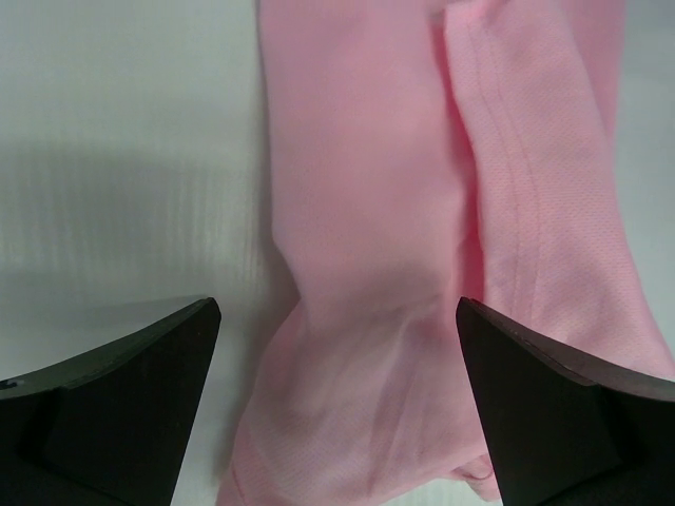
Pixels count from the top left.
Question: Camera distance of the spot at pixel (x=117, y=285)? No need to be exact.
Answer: 142 mm

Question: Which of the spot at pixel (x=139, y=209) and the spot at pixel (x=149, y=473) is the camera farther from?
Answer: the spot at pixel (x=139, y=209)

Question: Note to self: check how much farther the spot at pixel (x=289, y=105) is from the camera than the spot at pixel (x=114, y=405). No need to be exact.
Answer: 68 mm

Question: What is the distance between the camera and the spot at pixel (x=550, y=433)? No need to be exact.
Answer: 85 mm

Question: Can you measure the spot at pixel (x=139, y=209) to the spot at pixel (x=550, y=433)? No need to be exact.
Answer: 137 mm

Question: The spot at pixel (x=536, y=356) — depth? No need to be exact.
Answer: 92 mm

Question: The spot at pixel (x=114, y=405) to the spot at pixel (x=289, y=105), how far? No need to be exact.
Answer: 113 mm

